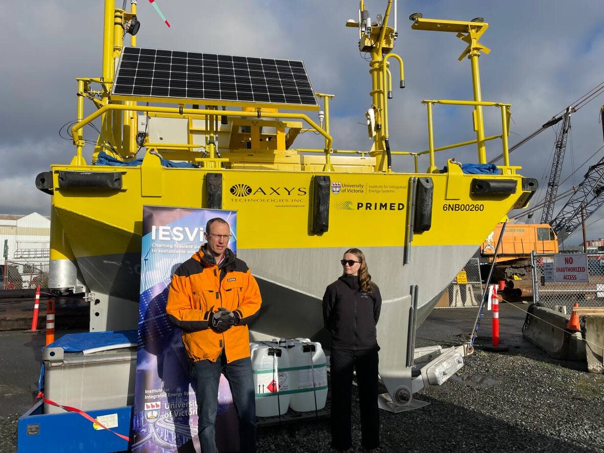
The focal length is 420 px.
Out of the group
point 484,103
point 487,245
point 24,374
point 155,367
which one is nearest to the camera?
point 155,367

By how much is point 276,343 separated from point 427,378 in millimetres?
1812

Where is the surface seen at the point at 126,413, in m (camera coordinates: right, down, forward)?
(-1.39, 1.47, 3.30)

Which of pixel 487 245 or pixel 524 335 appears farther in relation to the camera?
pixel 487 245

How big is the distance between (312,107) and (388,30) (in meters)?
1.77

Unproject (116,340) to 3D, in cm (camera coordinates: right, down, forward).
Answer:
(-160, 98, 361)

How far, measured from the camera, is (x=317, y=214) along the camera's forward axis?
4.23m

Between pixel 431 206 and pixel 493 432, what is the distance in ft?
7.30

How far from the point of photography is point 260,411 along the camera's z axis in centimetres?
381

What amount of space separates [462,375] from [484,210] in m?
2.27

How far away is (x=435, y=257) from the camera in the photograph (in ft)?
15.6

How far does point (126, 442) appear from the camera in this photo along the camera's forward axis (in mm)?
3299

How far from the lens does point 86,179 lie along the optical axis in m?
3.76

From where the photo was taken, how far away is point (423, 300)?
4785 mm

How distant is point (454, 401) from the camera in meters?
4.58

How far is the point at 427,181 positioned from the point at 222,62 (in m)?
2.91

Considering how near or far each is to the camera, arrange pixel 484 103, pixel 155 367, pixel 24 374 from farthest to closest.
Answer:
1. pixel 24 374
2. pixel 484 103
3. pixel 155 367

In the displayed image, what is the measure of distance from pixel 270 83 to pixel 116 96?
66.5 inches

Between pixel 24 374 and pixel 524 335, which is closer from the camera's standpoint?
pixel 24 374

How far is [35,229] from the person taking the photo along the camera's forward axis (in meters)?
57.5

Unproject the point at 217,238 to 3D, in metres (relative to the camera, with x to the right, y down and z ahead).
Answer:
(-0.60, 0.09, 2.96)

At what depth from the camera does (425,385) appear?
4.69 meters

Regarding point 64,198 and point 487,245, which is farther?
point 487,245
